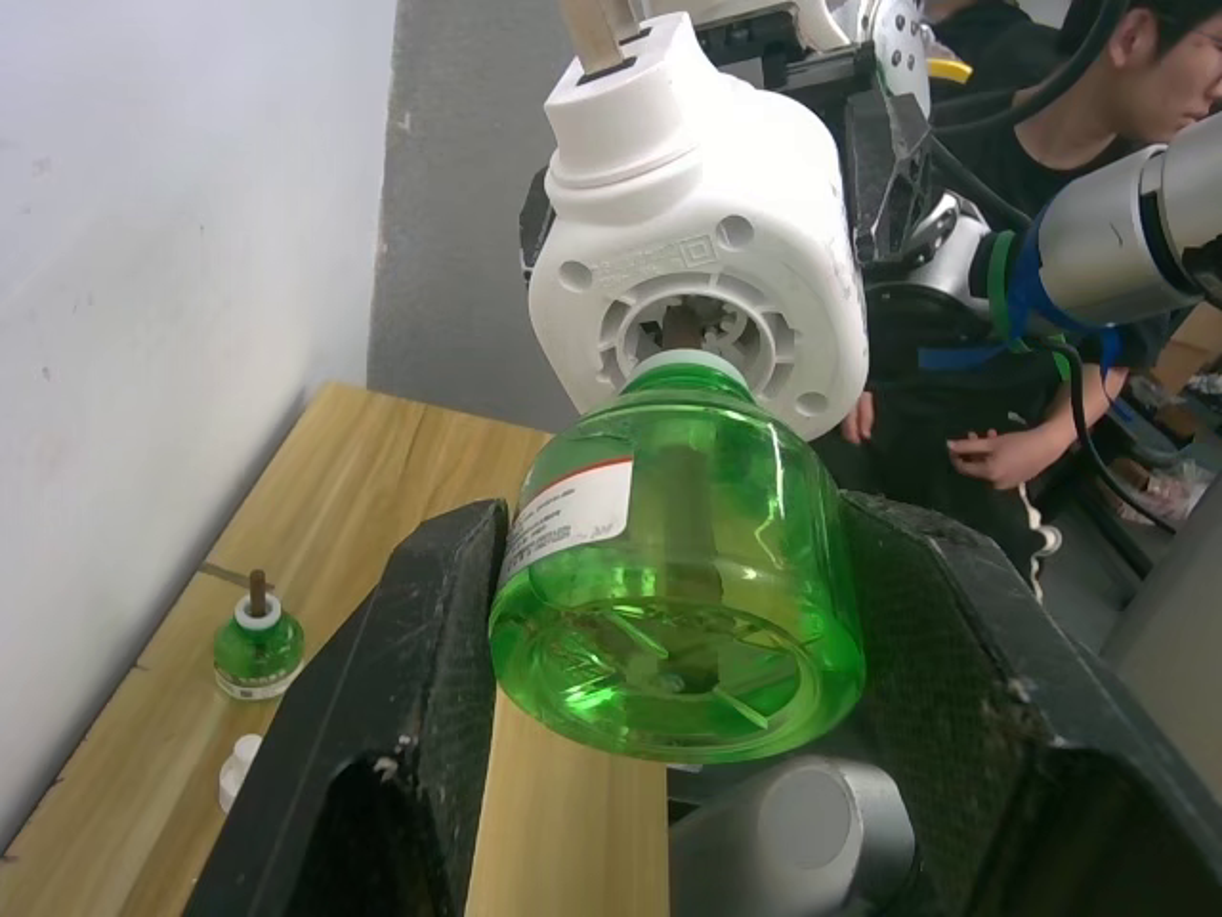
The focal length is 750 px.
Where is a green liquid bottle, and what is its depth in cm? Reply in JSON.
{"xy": [667, 554], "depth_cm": 7.6}
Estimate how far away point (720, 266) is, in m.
0.11
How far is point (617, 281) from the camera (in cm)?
11.7
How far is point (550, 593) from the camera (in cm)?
7.8
